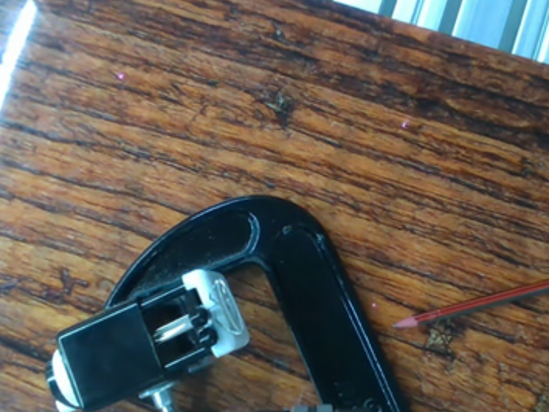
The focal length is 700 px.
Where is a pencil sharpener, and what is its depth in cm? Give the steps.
Position in the image: (158, 335)
Opposite edges: (122, 302), (159, 384)
Span in pixels = sqrt((159 - 122)**2 + (384 - 302)**2) = 90 px
Real span ~ 4.5 cm
Depth = focal length * real span / span in pixels = 700 * 4.5 / 90 = 35.0 cm
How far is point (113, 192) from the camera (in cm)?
44.2
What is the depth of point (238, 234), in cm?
42.3
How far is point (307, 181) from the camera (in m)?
0.44
